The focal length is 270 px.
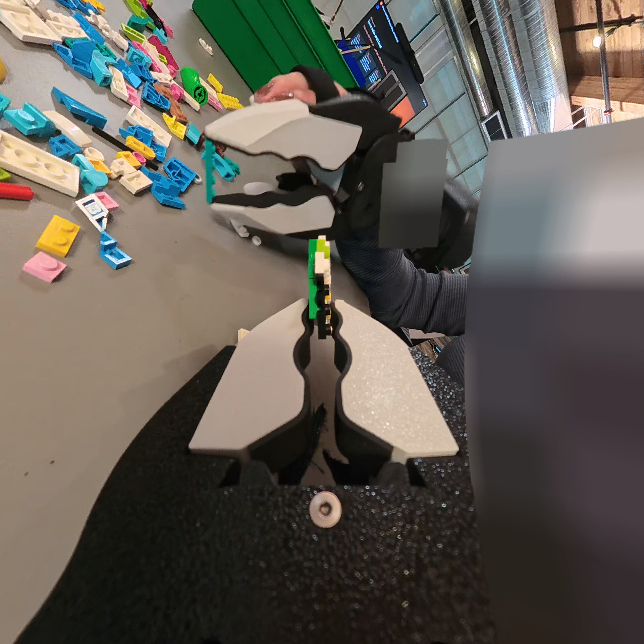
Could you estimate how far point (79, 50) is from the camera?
15.2 cm

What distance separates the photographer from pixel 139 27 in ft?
0.730

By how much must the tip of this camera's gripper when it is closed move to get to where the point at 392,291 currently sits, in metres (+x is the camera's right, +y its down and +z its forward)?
(0.098, -0.033, 0.234)

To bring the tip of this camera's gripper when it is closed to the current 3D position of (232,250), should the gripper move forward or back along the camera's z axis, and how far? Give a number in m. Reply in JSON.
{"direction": "forward", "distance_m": 0.046}

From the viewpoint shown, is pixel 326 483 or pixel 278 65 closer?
pixel 326 483

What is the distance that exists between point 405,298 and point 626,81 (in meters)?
5.271

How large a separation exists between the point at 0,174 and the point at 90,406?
90 millimetres

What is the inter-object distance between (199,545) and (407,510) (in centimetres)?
3.6

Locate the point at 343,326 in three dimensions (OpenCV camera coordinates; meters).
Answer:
(0.009, 0.002, 0.107)

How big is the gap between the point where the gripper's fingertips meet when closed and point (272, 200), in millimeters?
89

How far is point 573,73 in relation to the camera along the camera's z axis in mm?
3824

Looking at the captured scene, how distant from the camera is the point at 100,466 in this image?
84 mm

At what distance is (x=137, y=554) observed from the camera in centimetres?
4.4

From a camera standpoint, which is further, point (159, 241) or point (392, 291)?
point (392, 291)

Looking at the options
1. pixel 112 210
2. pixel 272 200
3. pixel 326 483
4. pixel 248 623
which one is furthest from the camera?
pixel 272 200

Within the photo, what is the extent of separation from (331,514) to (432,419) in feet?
0.115

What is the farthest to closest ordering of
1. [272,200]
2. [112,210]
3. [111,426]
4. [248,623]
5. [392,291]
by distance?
[392,291] → [272,200] → [112,210] → [111,426] → [248,623]

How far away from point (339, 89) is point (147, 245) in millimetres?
162

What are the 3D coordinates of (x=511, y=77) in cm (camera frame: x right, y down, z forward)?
(282.5, -364.4, 402.3)

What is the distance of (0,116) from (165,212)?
64mm

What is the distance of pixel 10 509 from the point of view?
0.068m

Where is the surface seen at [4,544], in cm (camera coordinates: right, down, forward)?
(-7.6, 5.3, 6.4)

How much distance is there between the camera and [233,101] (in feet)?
1.049

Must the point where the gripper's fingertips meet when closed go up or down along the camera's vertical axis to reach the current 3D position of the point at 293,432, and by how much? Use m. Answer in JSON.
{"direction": "down", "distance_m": 0.038}

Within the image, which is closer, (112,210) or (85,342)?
(85,342)

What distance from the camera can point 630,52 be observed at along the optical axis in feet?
9.967

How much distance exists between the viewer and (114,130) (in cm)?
15.4
